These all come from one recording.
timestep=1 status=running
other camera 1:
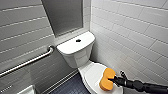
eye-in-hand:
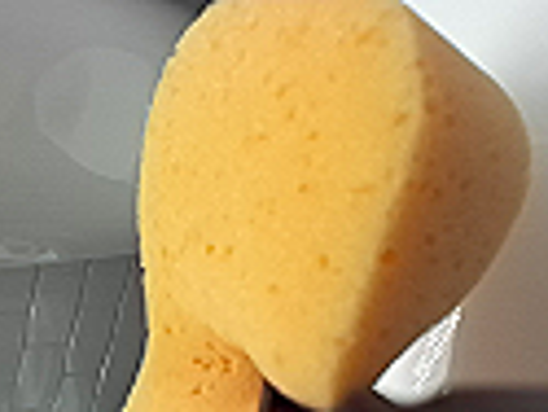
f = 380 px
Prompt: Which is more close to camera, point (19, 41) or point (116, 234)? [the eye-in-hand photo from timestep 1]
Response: point (19, 41)

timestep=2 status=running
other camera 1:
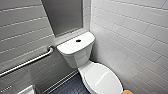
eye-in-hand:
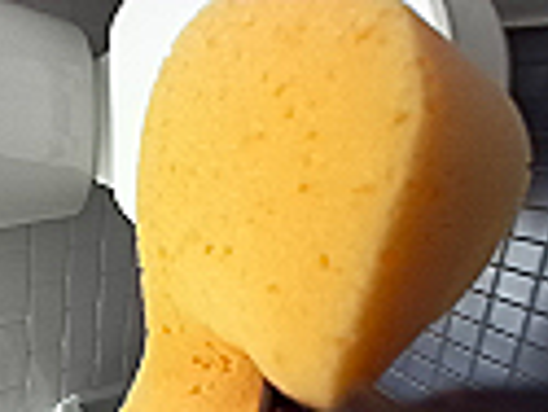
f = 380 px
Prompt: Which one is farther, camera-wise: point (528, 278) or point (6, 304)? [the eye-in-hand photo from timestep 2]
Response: point (6, 304)

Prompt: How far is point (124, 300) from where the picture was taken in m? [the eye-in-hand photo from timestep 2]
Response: 0.971m

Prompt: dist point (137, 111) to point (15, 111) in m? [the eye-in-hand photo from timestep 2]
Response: 0.200m

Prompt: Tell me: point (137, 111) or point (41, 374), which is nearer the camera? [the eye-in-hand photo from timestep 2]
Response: point (137, 111)

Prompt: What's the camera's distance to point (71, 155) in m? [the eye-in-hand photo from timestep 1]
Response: 0.405m

